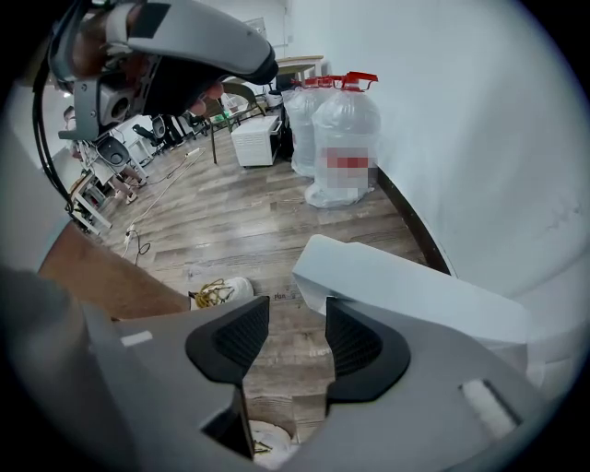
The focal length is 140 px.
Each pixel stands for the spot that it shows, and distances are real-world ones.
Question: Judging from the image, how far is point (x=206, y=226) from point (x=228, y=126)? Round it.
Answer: 77 centimetres.

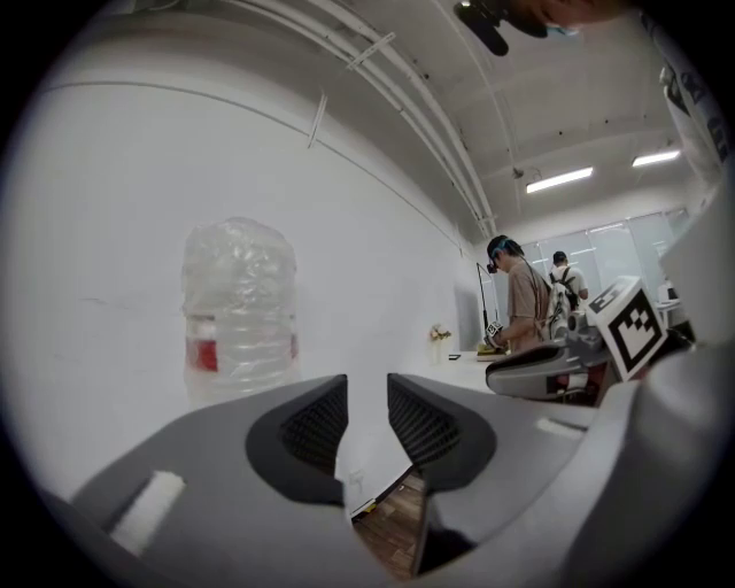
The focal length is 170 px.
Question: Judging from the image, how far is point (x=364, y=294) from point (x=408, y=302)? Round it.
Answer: 41 centimetres.

